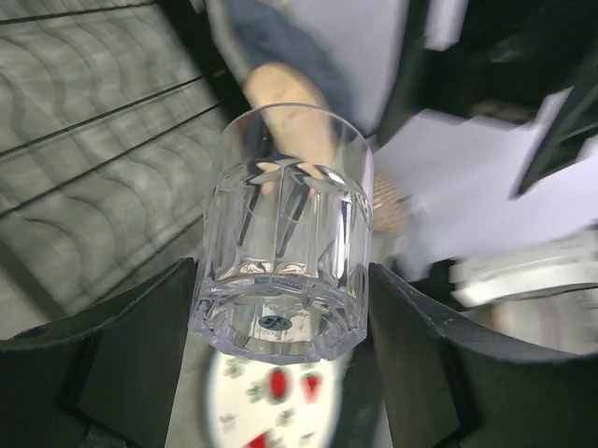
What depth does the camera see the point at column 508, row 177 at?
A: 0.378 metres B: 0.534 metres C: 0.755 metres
C
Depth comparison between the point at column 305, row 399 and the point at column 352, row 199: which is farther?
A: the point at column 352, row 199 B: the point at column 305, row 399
B
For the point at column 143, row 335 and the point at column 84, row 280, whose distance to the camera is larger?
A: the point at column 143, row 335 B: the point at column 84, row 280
B
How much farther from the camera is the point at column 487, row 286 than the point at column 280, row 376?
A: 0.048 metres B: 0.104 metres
B
